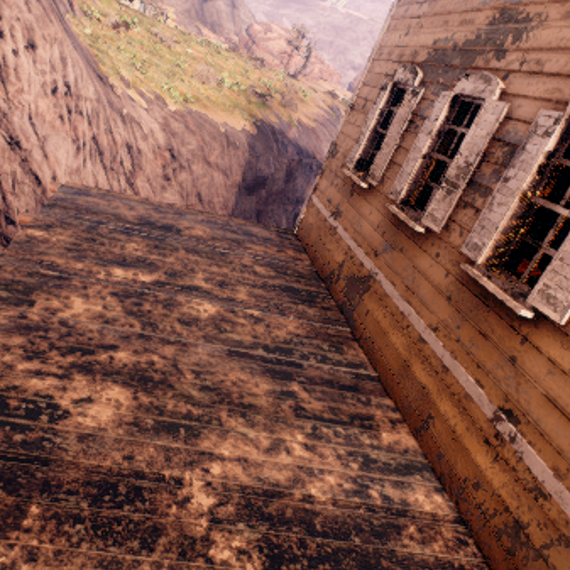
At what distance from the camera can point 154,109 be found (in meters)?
18.3

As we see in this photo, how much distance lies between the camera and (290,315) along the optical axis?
691 centimetres

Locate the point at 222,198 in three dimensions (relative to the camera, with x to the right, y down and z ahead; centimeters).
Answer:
(-244, -322, 1992)

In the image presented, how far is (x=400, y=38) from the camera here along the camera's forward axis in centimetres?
858

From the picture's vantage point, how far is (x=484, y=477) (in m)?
4.33

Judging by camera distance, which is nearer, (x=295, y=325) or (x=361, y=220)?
(x=295, y=325)

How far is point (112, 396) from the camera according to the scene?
435 cm

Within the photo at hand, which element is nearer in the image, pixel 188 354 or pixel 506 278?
pixel 506 278

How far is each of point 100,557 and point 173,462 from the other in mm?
935

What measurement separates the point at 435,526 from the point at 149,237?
559 cm

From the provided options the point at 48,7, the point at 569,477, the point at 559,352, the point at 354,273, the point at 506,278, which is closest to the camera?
the point at 569,477

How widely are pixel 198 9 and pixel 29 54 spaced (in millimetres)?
42149

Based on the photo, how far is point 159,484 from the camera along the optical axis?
3.67 m

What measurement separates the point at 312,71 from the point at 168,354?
1964 inches

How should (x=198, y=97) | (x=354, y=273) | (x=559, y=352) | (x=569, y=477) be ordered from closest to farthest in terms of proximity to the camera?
1. (x=569, y=477)
2. (x=559, y=352)
3. (x=354, y=273)
4. (x=198, y=97)

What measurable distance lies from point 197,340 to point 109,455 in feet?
6.54

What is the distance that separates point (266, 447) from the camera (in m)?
4.40

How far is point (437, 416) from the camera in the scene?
5.05 m

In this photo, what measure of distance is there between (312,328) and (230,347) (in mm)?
1393

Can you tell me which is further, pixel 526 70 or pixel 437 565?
pixel 526 70

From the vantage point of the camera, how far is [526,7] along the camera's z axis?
18.8 ft

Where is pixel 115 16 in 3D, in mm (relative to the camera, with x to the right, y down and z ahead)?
(-7135, -11228, 21676)

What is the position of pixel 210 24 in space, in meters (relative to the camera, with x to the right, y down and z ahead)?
(-7.62, -25.76, 52.55)
